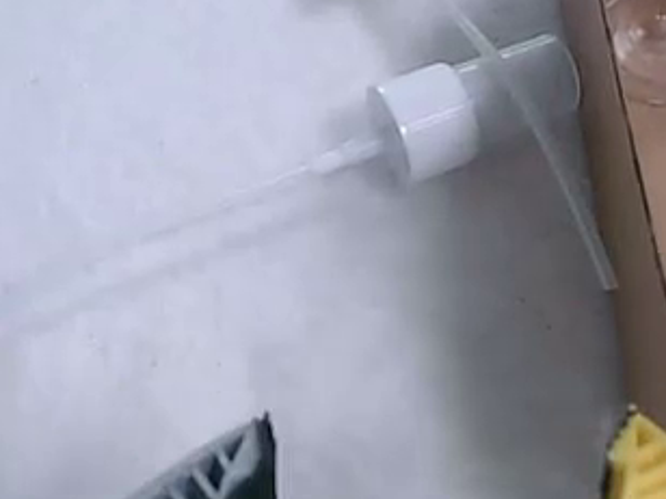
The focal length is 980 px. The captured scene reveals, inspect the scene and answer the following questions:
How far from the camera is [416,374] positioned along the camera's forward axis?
0.165 metres

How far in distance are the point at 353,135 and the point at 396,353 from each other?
44mm

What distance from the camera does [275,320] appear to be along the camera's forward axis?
0.561 ft

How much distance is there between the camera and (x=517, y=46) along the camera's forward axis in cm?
17.6

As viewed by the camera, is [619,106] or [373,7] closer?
[619,106]

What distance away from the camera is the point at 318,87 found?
190 millimetres

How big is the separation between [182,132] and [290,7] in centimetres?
3.5

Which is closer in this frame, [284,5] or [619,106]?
[619,106]

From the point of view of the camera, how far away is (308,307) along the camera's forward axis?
17.1cm

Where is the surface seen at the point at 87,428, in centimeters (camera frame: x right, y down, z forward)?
(-4.1, 3.0, 16.6)

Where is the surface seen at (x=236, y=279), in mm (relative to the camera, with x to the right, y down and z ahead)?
(-17, 5, 175)

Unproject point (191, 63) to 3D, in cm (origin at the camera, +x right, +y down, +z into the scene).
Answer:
(-2.8, -3.7, 19.4)

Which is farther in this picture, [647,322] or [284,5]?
[284,5]

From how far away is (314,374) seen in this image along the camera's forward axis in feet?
0.545

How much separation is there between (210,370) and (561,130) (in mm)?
75

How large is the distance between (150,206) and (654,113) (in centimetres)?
9.3

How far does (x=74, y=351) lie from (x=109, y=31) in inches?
2.67

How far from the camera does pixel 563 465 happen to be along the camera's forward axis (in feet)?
0.515

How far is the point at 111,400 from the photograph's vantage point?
0.167 m

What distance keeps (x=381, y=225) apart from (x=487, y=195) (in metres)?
0.020

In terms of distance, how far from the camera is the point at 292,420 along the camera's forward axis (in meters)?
0.163
